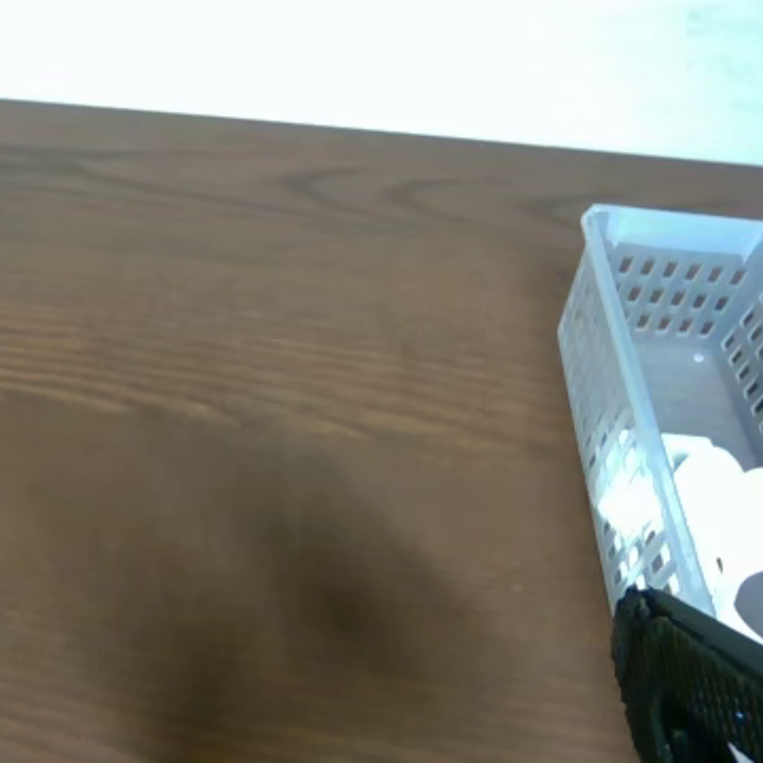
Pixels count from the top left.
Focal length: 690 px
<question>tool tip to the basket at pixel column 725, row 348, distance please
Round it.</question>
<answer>44 cm</answer>
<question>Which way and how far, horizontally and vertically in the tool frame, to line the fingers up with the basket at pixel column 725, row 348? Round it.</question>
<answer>right by 28 cm, down by 10 cm</answer>
